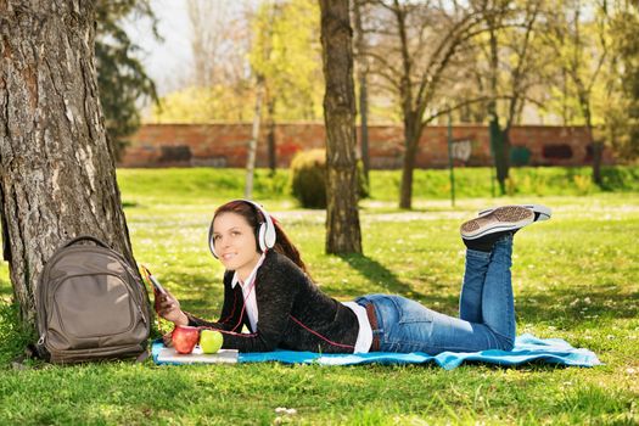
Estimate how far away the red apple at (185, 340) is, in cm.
587.9
